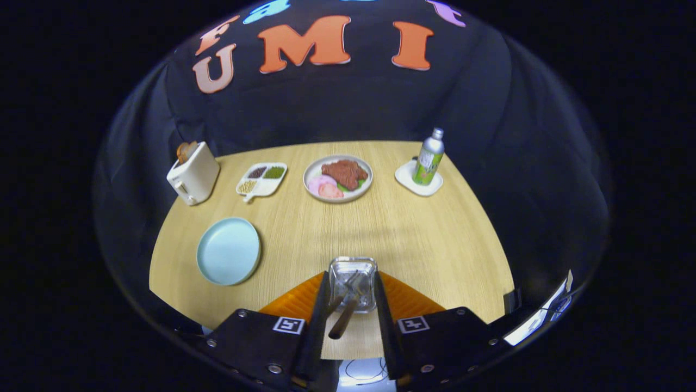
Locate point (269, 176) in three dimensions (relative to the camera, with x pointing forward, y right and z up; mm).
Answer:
(567, -290, 105)

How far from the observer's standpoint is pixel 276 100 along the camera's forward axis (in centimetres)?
58.1

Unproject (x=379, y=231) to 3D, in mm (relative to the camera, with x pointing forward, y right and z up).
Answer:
(427, 64, -78)

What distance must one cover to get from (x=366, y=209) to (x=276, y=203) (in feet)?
0.866

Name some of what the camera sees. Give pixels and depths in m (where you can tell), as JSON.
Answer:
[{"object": "wire cutlery holder", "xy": [353, 283]}, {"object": "blue plate", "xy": [228, 251], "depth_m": 0.373}, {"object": "bench", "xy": [414, 234], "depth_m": 0.416}]

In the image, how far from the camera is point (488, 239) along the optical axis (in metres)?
0.384

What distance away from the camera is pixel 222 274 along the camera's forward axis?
32.5 centimetres

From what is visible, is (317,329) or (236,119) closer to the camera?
(317,329)

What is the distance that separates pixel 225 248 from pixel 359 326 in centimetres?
39.6

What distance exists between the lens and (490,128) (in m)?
0.604

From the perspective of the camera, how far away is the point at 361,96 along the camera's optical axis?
578mm

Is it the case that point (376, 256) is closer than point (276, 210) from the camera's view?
Yes

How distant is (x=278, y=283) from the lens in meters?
0.337

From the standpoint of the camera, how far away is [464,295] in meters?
0.299

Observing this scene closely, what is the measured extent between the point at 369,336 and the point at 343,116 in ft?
2.709

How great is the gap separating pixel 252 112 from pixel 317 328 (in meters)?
0.887

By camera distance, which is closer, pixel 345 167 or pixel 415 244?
pixel 415 244

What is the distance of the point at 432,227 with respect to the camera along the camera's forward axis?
0.426 m
